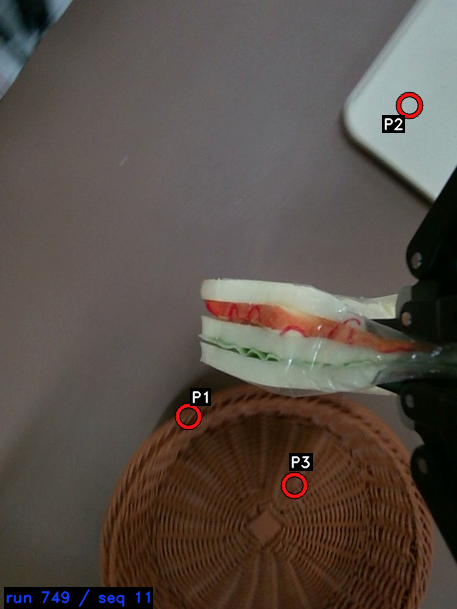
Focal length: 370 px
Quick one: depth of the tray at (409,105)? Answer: 37.9 cm
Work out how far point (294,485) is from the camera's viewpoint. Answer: 35.6 cm
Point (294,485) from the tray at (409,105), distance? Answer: 40.1 cm
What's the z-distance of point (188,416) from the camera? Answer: 30.9 cm
